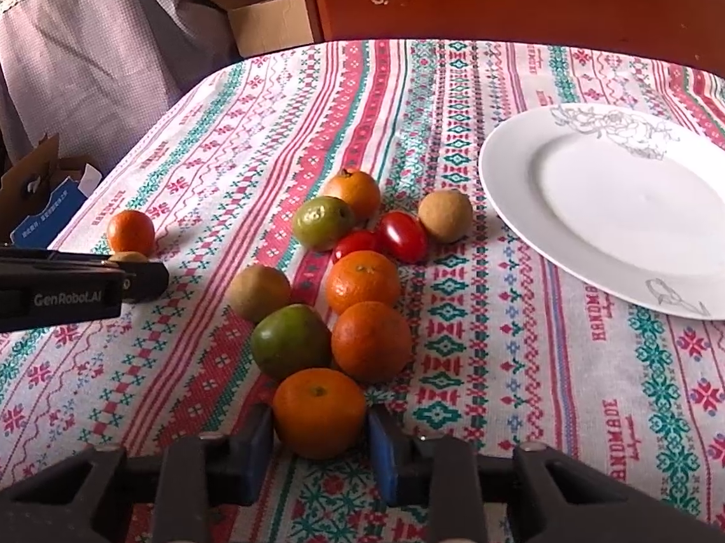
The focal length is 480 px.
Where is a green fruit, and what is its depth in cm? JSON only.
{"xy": [290, 342], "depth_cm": 18.8}
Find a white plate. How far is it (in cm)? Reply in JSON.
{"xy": [626, 198], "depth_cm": 23.7}
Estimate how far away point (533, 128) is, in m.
0.287
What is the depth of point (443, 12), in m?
0.374
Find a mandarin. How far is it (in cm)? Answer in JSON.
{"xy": [364, 276], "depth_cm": 20.4}
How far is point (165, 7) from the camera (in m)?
0.491
